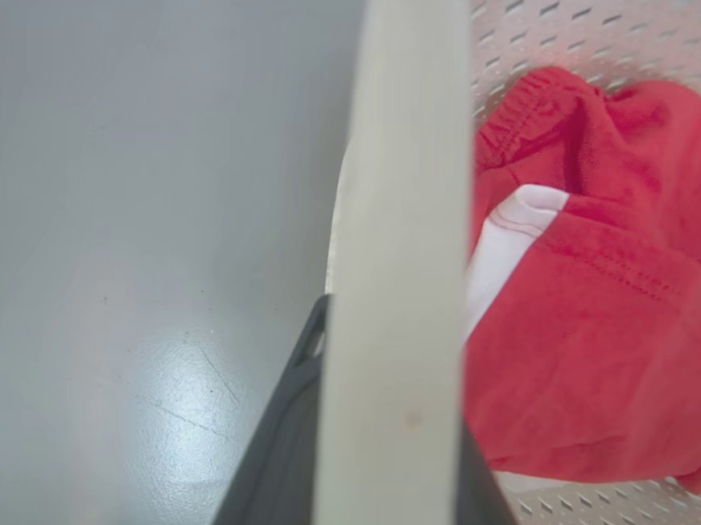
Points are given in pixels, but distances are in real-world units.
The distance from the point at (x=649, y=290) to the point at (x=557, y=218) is 1.6 inches.
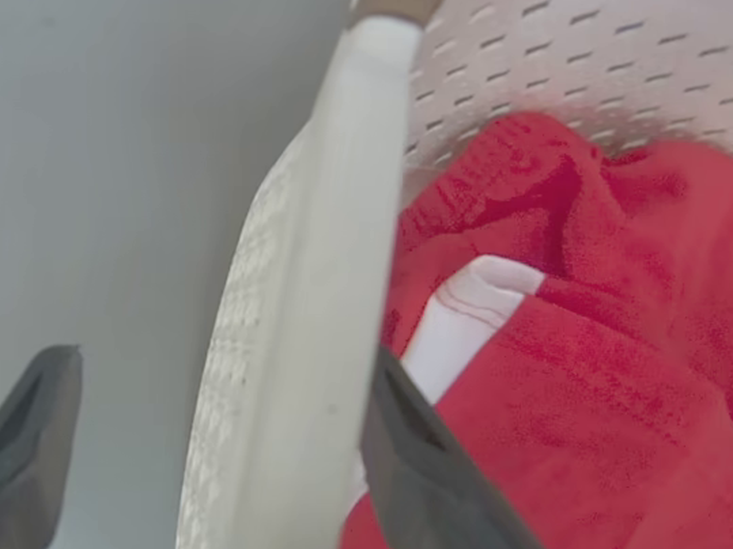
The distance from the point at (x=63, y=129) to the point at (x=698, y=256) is 7.4 inches.
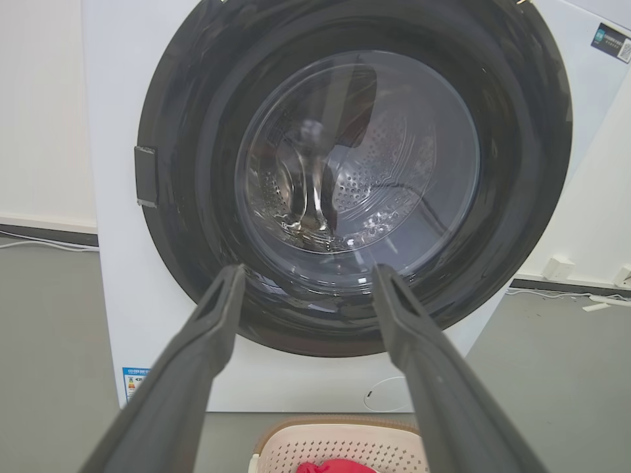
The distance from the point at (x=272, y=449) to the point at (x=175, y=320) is 8.6 inches.
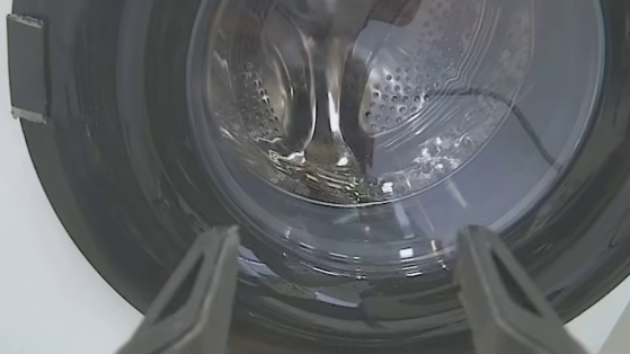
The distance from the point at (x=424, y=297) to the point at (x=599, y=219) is 6.2 inches.
